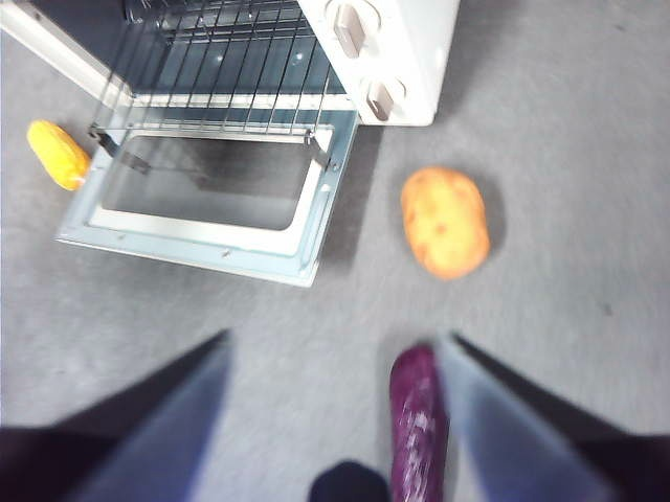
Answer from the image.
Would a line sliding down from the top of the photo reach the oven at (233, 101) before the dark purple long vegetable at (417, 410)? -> Yes.
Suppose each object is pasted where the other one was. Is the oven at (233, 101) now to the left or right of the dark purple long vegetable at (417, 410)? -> Right.
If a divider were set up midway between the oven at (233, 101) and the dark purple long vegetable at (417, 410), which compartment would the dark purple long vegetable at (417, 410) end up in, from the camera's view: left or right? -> Right.
